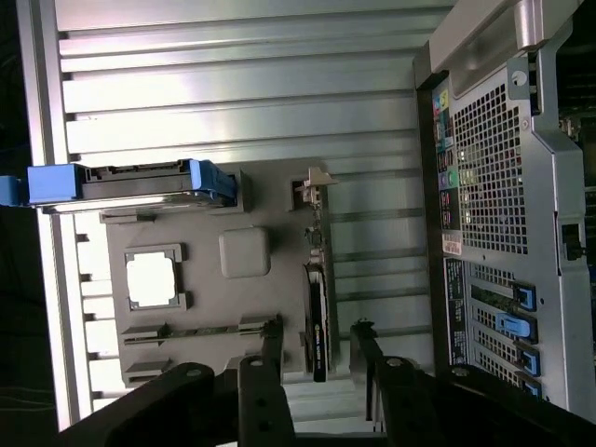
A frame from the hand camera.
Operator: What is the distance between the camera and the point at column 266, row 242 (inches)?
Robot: 8.8 in
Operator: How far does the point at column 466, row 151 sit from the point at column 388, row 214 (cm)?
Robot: 9.7 cm
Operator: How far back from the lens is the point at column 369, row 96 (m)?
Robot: 0.361 m
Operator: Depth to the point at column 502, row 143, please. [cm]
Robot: 24.1 cm
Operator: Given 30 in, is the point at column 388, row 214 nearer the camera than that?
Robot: Yes
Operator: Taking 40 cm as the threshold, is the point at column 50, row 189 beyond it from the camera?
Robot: No
